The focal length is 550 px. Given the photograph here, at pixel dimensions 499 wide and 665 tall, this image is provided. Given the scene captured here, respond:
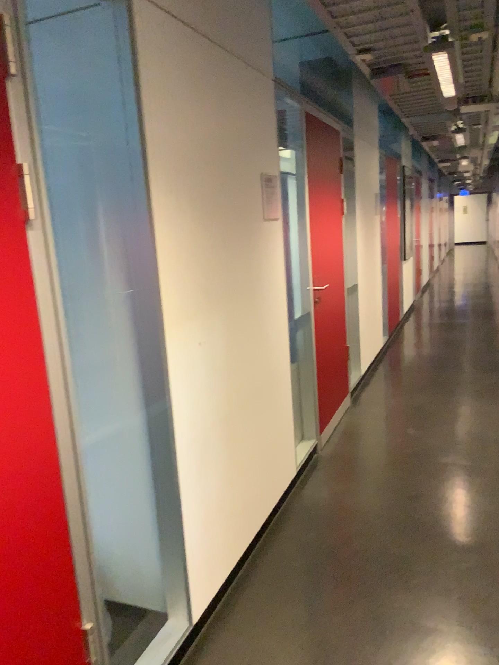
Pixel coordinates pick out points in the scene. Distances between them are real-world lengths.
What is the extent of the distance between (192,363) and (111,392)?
0.30m

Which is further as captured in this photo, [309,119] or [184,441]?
[309,119]

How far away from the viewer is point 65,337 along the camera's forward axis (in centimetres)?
194

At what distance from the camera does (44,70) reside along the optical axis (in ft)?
5.89

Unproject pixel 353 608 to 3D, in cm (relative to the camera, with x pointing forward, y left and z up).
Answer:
(210, -40, -108)

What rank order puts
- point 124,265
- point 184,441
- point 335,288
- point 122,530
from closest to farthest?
point 124,265 → point 184,441 → point 122,530 → point 335,288

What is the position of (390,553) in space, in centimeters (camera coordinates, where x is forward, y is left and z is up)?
(242, -62, -100)

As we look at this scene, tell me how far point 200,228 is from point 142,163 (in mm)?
406

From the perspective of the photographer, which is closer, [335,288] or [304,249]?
[304,249]

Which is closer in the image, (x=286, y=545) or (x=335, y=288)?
(x=286, y=545)

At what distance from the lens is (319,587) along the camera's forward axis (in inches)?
87.8

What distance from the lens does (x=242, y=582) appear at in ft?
7.56

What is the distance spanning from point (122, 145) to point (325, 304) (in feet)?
7.58

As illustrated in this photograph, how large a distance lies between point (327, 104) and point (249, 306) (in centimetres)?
211

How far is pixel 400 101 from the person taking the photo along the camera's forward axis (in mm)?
4324

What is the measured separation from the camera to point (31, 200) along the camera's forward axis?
1.22 m

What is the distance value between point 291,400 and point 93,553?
51.9 inches

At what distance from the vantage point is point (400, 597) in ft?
7.00

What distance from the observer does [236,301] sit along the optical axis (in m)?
2.33

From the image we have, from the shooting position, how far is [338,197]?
13.3ft

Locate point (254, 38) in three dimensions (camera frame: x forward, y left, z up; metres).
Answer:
(2.55, -0.03, 1.32)

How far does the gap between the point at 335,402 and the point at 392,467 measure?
2.62 ft

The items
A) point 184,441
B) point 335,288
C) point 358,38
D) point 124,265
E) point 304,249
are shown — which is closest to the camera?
point 124,265
